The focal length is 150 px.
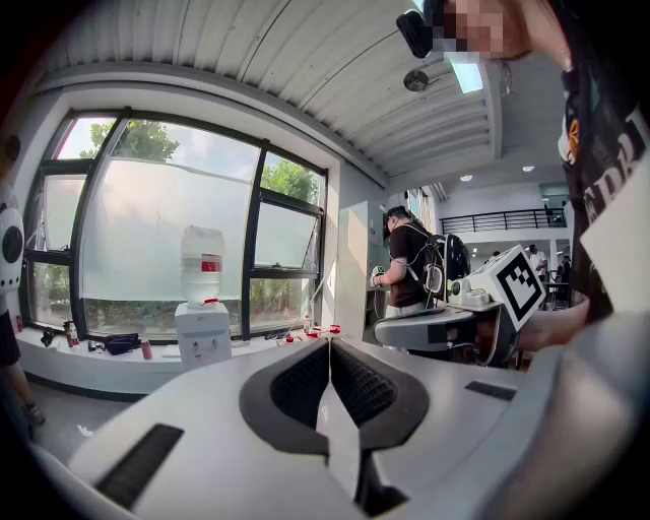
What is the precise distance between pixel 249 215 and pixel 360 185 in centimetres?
164.1

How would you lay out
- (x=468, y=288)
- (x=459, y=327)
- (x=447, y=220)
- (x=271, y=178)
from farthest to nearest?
(x=447, y=220) → (x=271, y=178) → (x=468, y=288) → (x=459, y=327)

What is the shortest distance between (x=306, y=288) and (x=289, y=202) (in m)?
1.105

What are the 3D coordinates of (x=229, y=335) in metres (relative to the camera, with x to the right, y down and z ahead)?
(-0.594, 0.436, 0.779)

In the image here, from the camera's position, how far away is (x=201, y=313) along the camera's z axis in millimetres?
675

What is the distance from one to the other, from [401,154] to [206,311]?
2.962m

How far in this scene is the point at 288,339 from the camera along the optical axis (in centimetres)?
123.0

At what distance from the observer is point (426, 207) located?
5838 mm

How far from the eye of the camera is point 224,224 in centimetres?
132.6

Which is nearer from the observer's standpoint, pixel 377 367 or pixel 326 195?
pixel 377 367

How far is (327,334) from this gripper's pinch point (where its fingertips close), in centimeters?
153.0

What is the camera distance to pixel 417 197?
5.286 metres

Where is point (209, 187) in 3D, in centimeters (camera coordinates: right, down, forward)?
(-116.5, -74.8, 120.3)

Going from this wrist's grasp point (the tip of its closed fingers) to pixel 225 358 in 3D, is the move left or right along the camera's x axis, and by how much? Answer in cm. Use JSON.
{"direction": "left", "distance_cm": 63.6}

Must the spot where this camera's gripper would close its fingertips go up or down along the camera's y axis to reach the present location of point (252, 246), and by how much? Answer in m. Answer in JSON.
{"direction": "up", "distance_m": 0.220}

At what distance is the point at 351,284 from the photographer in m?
1.610

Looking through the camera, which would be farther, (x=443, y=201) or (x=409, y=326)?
(x=443, y=201)

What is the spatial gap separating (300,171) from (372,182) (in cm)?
125.2

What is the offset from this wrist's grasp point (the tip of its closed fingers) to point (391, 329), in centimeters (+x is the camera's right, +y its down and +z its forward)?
(6.0, 1.8, 4.0)

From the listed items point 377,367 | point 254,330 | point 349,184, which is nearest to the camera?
point 377,367

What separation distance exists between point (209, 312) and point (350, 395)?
95.0 centimetres

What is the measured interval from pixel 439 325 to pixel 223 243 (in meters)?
1.093

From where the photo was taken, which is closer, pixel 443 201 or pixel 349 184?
pixel 349 184

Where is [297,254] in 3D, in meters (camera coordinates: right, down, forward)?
(-0.386, -0.108, 1.884)

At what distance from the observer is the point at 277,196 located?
1.609 metres

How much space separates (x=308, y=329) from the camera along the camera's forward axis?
5.357ft

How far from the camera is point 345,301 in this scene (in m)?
1.657
